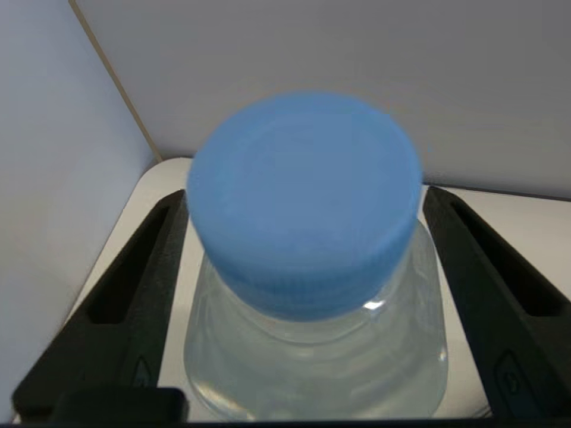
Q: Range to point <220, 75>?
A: Around 23.1 cm
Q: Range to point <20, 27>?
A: Around 18.1 cm
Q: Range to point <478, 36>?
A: Around 17.9 cm
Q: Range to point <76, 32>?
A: Around 21.4 cm
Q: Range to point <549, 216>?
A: Around 24.1 cm
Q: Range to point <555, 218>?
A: Around 24.0 cm
